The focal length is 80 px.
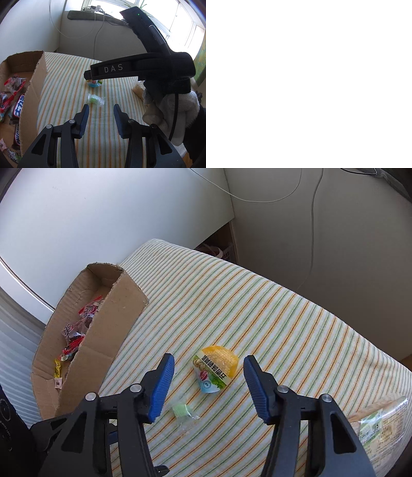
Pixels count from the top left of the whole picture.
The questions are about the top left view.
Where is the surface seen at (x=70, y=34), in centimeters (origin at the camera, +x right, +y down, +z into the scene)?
(-22.8, -37.7, 47.0)

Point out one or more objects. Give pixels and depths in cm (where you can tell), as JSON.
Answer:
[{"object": "box", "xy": [32, 93]}, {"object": "pouch", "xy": [94, 82], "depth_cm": 18.2}, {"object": "candy", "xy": [95, 100], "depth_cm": 15.7}]

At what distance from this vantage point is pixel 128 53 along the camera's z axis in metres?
0.568

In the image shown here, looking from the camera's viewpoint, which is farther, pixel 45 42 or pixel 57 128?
pixel 45 42

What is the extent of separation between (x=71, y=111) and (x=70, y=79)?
8.3 cm

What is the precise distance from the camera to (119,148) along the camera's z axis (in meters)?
0.110

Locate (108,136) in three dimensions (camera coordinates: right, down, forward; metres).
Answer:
(0.012, 0.092, 0.123)

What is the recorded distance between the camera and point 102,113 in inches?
5.99

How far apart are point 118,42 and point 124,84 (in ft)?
1.389

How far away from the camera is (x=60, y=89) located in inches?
6.32

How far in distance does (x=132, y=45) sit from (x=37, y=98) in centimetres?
63.6

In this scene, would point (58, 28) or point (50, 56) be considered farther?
point (58, 28)

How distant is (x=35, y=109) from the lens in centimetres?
10.0

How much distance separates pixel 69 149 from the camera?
40 millimetres

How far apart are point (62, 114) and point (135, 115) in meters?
0.161

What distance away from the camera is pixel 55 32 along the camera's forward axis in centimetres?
37.8

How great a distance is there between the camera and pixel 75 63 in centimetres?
23.2

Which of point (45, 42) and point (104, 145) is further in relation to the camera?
point (45, 42)
